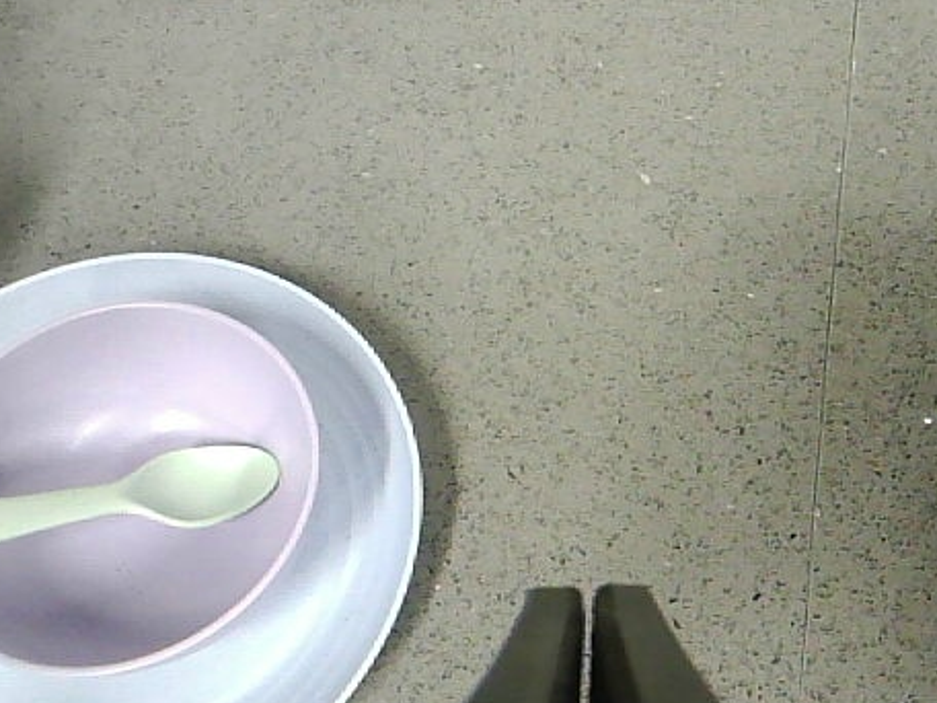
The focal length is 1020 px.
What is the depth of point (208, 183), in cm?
46.6
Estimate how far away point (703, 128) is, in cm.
49.3
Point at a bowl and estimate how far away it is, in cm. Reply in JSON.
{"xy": [114, 387], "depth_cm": 39.7}
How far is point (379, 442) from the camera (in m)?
0.394
